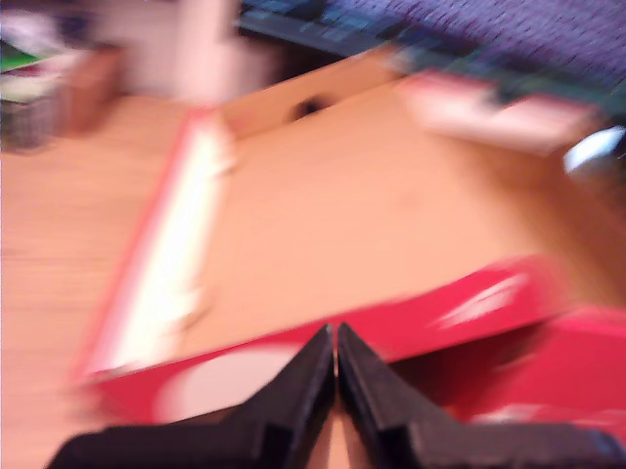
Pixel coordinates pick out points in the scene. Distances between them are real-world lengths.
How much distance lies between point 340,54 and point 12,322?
394 mm

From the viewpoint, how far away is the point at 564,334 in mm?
208

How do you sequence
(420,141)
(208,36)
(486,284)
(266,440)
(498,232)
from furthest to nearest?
(208,36)
(420,141)
(498,232)
(486,284)
(266,440)

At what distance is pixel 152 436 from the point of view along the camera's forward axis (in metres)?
0.057

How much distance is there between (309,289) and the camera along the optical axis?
26.8 cm

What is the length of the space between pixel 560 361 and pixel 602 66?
0.400 meters

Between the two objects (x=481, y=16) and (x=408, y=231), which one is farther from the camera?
(x=481, y=16)

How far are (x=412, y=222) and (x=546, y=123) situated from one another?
0.993ft

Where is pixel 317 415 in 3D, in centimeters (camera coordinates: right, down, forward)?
(-0.1, 3.7, 9.5)

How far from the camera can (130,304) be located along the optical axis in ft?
0.785

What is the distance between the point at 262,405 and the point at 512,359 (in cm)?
17.3

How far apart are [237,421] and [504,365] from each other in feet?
0.615

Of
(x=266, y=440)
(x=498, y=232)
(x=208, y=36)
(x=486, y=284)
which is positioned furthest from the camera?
(x=208, y=36)

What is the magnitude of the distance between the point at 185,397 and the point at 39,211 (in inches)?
8.51

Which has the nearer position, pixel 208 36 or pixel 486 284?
pixel 486 284

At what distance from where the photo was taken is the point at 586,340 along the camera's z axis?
212mm

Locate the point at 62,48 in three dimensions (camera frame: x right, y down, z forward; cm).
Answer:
(-27.7, -20.7, 47.0)

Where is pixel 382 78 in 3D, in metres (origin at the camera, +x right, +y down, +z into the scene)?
(0.060, -0.171, 0.457)

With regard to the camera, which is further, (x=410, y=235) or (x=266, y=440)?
(x=410, y=235)

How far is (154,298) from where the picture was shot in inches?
9.88

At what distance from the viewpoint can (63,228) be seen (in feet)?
1.080

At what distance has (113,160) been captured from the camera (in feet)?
1.383

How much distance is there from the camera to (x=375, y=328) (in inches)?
7.59
